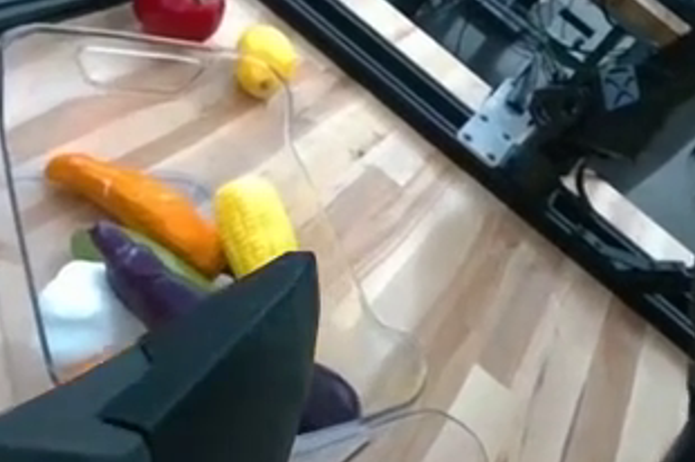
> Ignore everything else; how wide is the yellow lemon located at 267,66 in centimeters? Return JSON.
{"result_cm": 4.7}
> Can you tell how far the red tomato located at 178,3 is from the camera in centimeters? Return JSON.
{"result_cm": 56.5}
